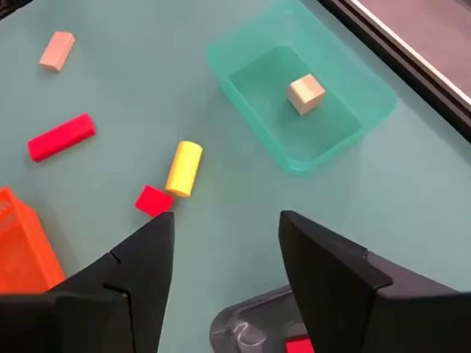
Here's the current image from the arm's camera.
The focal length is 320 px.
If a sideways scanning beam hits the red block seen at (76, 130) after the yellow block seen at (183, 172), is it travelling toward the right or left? left
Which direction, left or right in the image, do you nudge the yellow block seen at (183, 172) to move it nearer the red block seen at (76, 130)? left
